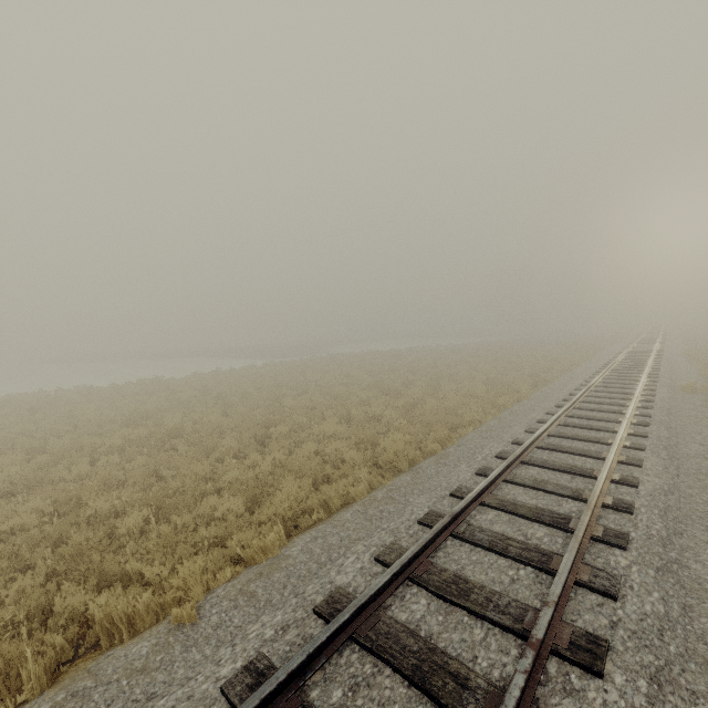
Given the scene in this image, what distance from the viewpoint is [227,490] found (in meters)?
7.64

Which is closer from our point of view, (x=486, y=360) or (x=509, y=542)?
(x=509, y=542)

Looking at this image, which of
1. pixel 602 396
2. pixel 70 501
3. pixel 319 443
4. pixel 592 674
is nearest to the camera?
pixel 592 674

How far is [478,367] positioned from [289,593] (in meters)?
21.5

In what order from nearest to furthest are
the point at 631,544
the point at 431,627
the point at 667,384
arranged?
the point at 431,627, the point at 631,544, the point at 667,384

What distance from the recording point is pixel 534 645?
3133 millimetres

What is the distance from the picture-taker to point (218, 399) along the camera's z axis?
57.9 ft

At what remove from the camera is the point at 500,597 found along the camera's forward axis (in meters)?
3.90

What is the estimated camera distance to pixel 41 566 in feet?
17.8

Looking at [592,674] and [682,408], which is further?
[682,408]

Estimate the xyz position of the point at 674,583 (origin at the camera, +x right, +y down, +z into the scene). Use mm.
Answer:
(3785, 2713, 4184)

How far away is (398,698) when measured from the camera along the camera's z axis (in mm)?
2969

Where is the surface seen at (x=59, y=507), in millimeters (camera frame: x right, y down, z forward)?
(-5989, 3113, 7191)

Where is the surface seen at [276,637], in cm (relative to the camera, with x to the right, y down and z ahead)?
(-80, 289, 361)

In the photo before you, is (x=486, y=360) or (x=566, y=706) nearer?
(x=566, y=706)

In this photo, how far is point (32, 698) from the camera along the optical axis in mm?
3553

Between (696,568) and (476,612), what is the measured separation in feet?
10.3

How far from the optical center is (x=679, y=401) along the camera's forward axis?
1248 centimetres

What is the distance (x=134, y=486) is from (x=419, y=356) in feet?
91.0

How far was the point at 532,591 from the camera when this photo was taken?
4.05m

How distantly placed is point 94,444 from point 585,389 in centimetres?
1708

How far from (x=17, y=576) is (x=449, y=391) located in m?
15.1
